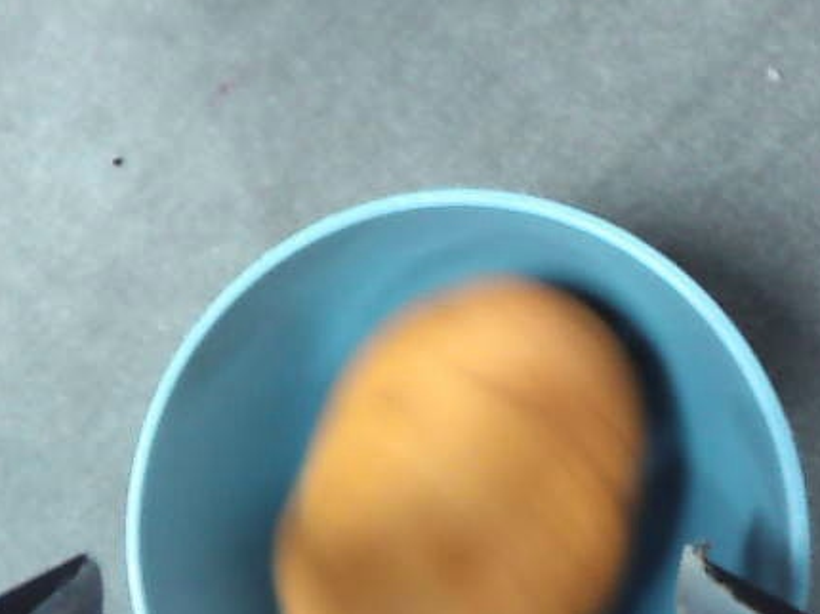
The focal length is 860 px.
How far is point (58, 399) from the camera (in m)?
0.240
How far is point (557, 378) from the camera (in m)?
0.151
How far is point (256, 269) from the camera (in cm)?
16.0
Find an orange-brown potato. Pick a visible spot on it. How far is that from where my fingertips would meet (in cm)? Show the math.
Where the fingertips would meet: at (401, 575), depth ≈ 13.4 cm
Orange-brown potato: at (456, 525), depth ≈ 14.9 cm
Ahead = object depth − fingertip depth = 14.9 − 13.4 = 1.5 cm
Right of the fingertips ≈ 1.0 cm
Down from the fingertips ≈ -0.6 cm
Distance = √(ahead² + right² + down²) = √(1.5² + 1.0² + (-0.6)²) = 1.9 cm
